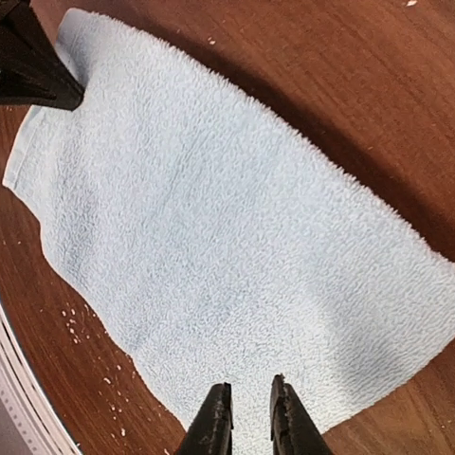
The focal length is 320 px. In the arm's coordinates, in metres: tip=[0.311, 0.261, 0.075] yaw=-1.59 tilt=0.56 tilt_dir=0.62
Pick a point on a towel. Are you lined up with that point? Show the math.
Towel: at (236, 261)
Going straight down, the gripper lands at: (289, 347)
Gap right in the image ≈ -0.026 m
Gap up in the image ≈ 0.040 m
Image right, in the arm's axes = (cos(yaw), sin(yaw)) = (cos(-1.59), sin(-1.59)) = (-0.019, -1.000)
Image up, in the arm's axes = (-sin(yaw), cos(yaw)) = (1.000, -0.019)
Move = gap right * image right + gap up * image up = -0.026 * (-0.019, -1.000) + 0.040 * (1.000, -0.019) = (0.040, 0.025) m
Goal = tip + move = (0.311, 0.261) + (0.040, 0.025) = (0.351, 0.286) m
Distance to move = sqrt(0.040^2 + 0.025^2) = 0.047 m
Lined up (within 0.02 m)? 0.047 >= 0.02, so no
